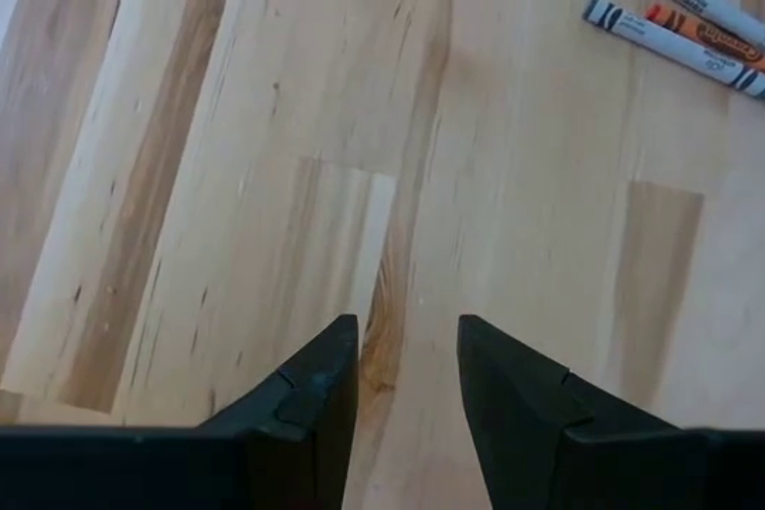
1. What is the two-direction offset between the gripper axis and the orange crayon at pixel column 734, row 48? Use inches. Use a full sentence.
The in-plane displacement from the gripper axis to the orange crayon at pixel column 734, row 48 amounts to 6 inches to the right and 3 inches up.
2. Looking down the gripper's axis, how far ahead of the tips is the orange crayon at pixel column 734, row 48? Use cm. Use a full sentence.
The along-axis distance from the fingertips to the orange crayon at pixel column 734, row 48 works out to 11 centimeters.
